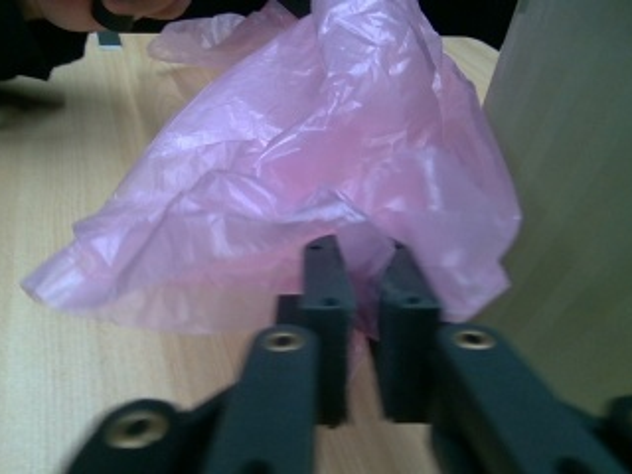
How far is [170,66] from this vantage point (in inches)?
15.91

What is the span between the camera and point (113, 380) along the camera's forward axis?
18.1 cm

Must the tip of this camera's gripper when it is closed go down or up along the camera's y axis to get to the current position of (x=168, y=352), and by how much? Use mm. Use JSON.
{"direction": "down", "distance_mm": 44}

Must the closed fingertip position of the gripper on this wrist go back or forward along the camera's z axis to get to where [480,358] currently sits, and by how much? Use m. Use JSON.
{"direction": "back", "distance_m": 0.046}

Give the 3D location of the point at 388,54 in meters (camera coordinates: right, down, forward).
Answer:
(0.027, -0.068, 0.160)

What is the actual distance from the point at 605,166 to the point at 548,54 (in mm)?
45

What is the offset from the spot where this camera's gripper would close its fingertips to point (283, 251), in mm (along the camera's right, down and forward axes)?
(-18, -4, 7)

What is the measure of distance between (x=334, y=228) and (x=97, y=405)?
0.428 feet

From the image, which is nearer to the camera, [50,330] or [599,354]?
[599,354]

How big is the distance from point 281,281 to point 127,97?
0.964 feet

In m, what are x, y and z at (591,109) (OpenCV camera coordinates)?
(0.094, -0.043, 0.145)

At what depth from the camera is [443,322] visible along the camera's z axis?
7.9 centimetres

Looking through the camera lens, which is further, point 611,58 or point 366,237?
point 611,58

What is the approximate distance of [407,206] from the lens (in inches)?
5.01

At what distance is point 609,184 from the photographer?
0.146 metres

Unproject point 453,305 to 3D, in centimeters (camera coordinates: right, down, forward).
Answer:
(3.6, 1.8, 11.3)

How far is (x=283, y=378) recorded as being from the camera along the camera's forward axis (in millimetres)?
62

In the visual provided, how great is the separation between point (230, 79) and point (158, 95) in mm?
212

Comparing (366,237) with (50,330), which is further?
(50,330)

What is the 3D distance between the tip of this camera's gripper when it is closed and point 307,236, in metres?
0.015

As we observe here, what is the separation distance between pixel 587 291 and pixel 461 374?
0.436 feet

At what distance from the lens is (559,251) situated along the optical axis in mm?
171

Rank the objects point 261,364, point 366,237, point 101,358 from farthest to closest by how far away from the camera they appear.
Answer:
point 101,358 > point 366,237 > point 261,364

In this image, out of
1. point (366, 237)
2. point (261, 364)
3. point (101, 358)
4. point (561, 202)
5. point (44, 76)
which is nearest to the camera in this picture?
point (261, 364)

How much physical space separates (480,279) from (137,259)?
0.099 meters

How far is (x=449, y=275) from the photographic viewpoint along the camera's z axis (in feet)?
0.385

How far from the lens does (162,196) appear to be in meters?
0.153
